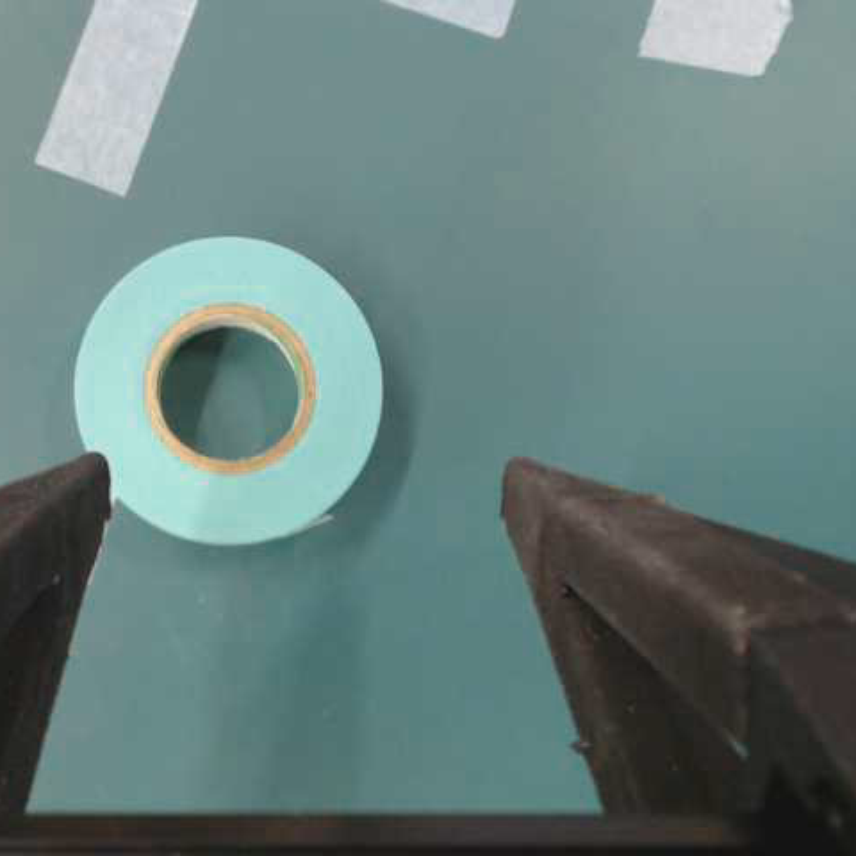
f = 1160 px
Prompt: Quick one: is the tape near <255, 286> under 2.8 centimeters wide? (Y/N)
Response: N

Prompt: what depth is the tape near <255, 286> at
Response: 205 millimeters

